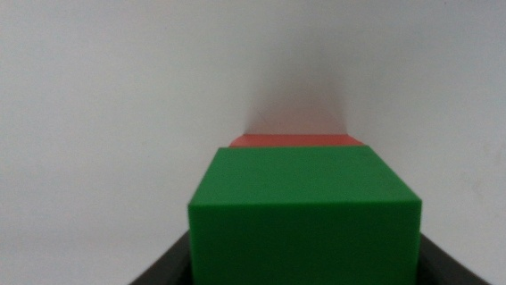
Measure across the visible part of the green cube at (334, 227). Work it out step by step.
Physical span: about 5.8 cm
Opposite edges: (189, 227), (419, 227)
Span in the image = 419 - 189 = 230 px
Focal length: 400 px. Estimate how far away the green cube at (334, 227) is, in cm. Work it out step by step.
Depth = focal length * physical span / span in the image = 400 * 5.8 / 230 = 10.1 cm
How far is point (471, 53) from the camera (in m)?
0.184
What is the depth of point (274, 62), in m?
0.181
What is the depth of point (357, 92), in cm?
18.4
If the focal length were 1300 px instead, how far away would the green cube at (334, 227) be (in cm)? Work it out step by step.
Depth = focal length * physical span / span in the image = 1300 * 5.8 / 230 = 32.8 cm
